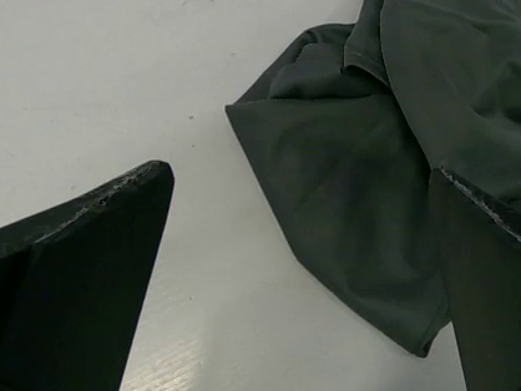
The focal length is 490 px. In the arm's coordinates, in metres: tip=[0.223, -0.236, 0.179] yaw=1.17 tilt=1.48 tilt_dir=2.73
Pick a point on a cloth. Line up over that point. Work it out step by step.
Cloth: at (393, 96)
Spot straight below the gripper: (261, 307)
Gap right in the picture ≈ 0.078 m
Gap up in the picture ≈ 0.134 m
Picture right, in the arm's axes = (cos(yaw), sin(yaw)) = (cos(1.17), sin(1.17)) = (0.390, 0.921)
Picture up, in the arm's axes = (-sin(yaw), cos(yaw)) = (-0.921, 0.390)
Move = gap right · picture right + gap up · picture up = 0.078 · (0.390, 0.921) + 0.134 · (-0.921, 0.390) = (-0.093, 0.124) m
Goal = tip + move = (0.223, -0.236) + (-0.093, 0.124) = (0.130, -0.112) m
Distance to move = √((-0.093)² + 0.124²) = 0.155 m
Lined up to begin with (within 0.02 m)? 0.155 ≥ 0.02, so no
